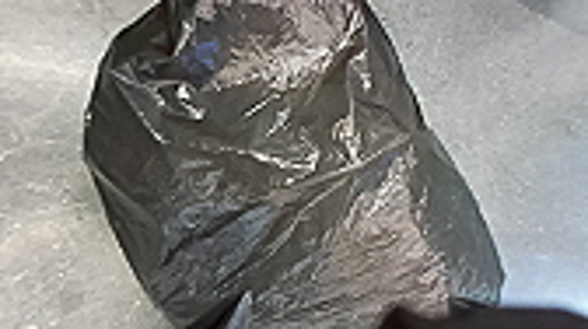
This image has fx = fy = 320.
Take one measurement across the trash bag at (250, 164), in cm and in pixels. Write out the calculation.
True size ≈ 25.8 cm
Opposite edges: (89, 164), (453, 164)
Size in the image = 453 − 89 = 364 px
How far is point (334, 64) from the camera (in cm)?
20.3
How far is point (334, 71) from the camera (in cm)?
20.3
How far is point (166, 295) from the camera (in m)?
0.23
